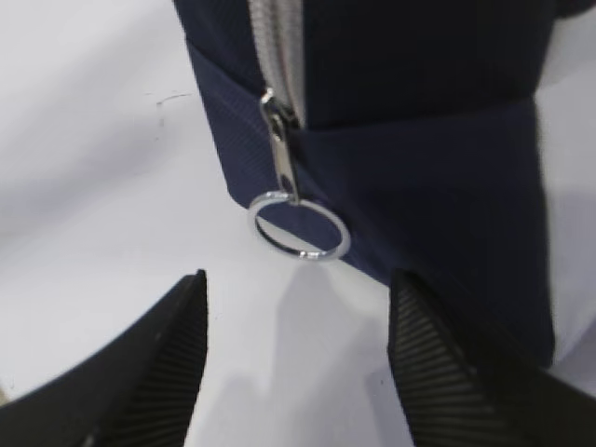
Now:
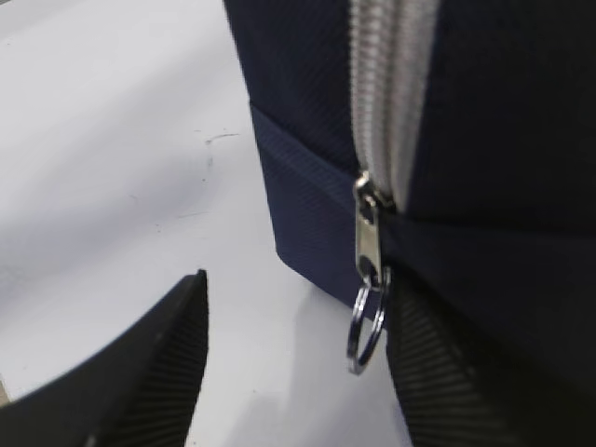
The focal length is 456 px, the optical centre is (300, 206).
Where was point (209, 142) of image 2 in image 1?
[159, 104]
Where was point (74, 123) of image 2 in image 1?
[23, 96]
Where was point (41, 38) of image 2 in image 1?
out of view
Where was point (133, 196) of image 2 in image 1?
[88, 159]
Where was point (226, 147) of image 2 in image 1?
[177, 107]
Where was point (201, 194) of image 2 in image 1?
[155, 152]
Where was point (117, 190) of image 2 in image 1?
[72, 155]
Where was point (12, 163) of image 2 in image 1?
out of view
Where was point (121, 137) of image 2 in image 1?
[71, 105]
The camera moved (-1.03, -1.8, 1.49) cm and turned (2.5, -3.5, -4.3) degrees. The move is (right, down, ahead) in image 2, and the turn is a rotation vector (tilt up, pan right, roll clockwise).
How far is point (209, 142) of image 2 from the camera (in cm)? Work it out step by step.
Same point in image 1: (159, 104)
Lens distortion: small
With the camera's turn undone = (159, 104) rotated by (-2.5, 3.5, 4.3) degrees = (197, 117)
Parallax in y = 117 - 142 = -25 px
Pixels from centre = 117 - 206 = -89 px
Depth = (focal length × move down - pixels from centre × move ahead) / parallax = (456 × (-1.8) - (-89) × 1.49) / (-25) = (-820.8 - (-132.61)) / (-25) = -688.19 / (-25) = 27.5 cm
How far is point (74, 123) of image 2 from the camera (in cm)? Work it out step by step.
Same point in image 1: (23, 96)
Lens distortion: small
With the camera's turn undone = (23, 96) rotated by (-2.5, 3.5, 4.3) degrees = (70, 102)
Parallax in y = 102 - 123 = -21 px
Pixels from centre = 102 - 206 = -104 px
Depth = (focal length × move down - pixels from centre × move ahead) / parallax = (456 × (-1.8) - (-104) × 1.49) / (-21) = (-820.8 - (-154.96)) / (-21) = -665.84 / (-21) = 31.7 cm
